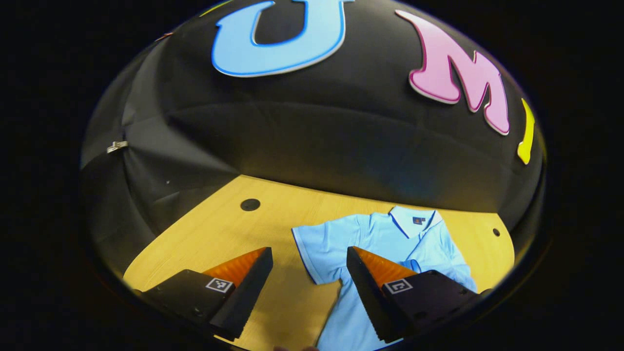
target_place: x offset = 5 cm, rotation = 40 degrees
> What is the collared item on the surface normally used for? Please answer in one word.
Wearing
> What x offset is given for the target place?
The x offset given for the target place is 5 cm.
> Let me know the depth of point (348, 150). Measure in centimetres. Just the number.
30.5
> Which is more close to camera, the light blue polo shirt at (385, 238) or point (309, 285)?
point (309, 285)
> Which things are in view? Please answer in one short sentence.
A light blue collared shirt, a wood-coloured table, a black backdrop with colourful letters, and two gripper fingers are in view.
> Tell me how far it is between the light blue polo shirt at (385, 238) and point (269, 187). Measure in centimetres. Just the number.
33.7
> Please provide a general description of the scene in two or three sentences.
A wide-angle camera looks past a pair of black and orange gripper fingers towards a light wood-coloured surface on which a garment has been laid. Behind the surface is a black backdrop decorated with large, colourful letters. The edges of the image are dark and rounded.
